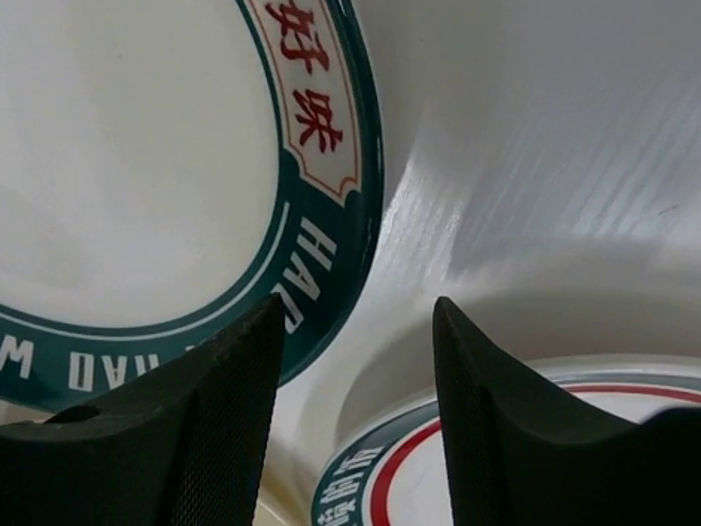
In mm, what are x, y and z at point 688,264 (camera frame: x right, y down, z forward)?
(82, 0, 138)

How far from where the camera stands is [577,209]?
0.443ft

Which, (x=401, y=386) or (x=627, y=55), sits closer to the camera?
(x=627, y=55)

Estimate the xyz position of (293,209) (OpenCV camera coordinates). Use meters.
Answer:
(-0.014, -0.013, 0.142)

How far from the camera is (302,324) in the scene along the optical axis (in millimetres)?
154

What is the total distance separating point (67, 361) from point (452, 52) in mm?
155

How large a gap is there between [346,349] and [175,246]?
59 mm

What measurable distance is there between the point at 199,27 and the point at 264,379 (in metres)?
0.077

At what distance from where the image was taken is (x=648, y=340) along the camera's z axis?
0.154 meters

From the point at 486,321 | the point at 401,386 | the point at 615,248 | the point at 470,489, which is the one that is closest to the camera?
the point at 470,489

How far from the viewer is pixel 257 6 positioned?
0.114 meters

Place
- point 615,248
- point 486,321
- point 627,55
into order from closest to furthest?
point 627,55, point 615,248, point 486,321

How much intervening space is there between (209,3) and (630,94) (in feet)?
0.295

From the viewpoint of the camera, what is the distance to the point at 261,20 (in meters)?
0.116

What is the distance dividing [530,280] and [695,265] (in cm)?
4.0

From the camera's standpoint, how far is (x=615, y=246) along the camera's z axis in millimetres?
139

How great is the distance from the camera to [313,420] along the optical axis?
0.206 meters

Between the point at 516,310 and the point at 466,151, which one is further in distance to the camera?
the point at 516,310

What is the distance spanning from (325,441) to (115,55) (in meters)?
0.143

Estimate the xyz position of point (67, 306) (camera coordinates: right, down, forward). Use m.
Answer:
(-0.089, 0.013, 0.190)

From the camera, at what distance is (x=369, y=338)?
175 millimetres

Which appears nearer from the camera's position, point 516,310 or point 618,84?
point 618,84

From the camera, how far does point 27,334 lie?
195 millimetres
